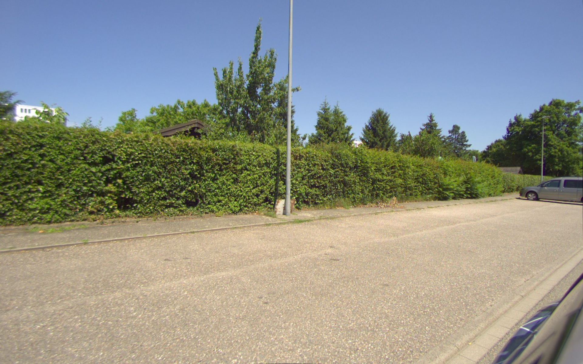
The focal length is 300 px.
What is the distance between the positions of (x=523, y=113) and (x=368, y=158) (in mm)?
57083

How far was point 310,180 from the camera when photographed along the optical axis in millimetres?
11085

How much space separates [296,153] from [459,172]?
13.9 m

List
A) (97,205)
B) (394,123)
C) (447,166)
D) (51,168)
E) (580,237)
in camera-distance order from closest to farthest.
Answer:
(51,168)
(97,205)
(580,237)
(447,166)
(394,123)

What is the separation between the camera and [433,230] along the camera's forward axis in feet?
27.0

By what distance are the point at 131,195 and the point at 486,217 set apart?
12164mm

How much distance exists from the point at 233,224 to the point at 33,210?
4.18 meters

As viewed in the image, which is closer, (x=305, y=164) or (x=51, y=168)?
(x=51, y=168)

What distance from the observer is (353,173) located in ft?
40.9

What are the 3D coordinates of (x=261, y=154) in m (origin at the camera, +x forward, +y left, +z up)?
(9.61, 0.82, 0.74)

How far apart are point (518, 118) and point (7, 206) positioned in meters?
68.5

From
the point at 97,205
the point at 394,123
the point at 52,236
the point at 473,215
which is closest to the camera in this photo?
the point at 52,236

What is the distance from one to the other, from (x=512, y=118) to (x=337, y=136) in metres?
39.7

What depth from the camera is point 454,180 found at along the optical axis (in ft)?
58.5

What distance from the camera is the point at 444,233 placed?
783 centimetres

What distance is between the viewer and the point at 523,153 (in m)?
55.0

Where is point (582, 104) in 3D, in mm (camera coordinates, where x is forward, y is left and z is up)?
(49292, -48173, 11715)

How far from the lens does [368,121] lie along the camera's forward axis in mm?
53185

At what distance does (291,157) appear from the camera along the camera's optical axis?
9.35 meters

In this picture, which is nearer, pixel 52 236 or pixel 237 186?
pixel 52 236

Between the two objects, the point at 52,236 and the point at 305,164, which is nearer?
the point at 52,236

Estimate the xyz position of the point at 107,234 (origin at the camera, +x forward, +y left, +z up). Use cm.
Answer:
(602, 360, -108)

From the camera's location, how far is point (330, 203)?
1174 centimetres
